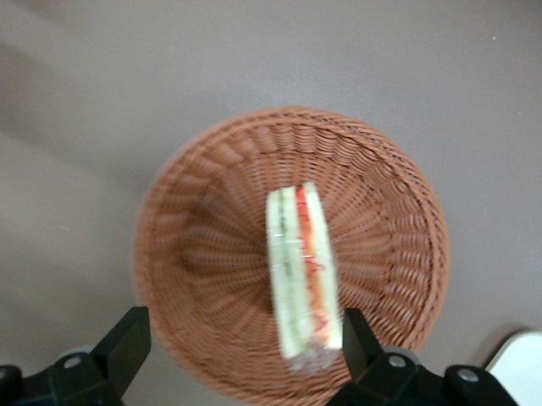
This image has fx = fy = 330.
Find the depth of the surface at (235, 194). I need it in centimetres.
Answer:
33.6
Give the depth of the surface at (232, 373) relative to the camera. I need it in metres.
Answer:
0.336
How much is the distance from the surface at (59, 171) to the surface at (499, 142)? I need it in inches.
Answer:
18.1
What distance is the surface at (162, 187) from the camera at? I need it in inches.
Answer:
11.6
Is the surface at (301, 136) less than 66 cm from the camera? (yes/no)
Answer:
yes
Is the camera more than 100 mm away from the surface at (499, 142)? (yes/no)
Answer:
yes
